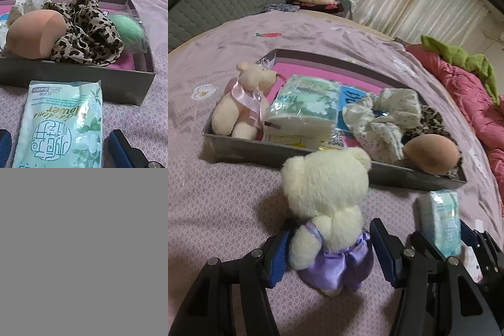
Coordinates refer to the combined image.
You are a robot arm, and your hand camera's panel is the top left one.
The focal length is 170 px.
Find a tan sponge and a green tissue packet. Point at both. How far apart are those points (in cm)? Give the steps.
Tan sponge: at (37, 33), depth: about 11.0 cm
Green tissue packet: at (62, 141), depth: about 9.1 cm
Difference in the image plane: about 6.8 cm
Depth difference = 11.0 - 9.1 = 1.9 cm
Total distance = sqrt(difference in the image plane^2 + depth difference^2) = sqrt(6.8^2 + 1.9^2) = 7.1 cm
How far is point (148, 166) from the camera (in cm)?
7.0
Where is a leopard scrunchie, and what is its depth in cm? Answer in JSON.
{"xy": [86, 31], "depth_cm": 13.4}
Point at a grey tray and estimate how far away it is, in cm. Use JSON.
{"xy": [59, 75], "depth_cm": 13.4}
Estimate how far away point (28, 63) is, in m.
0.13
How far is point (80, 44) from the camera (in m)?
0.13
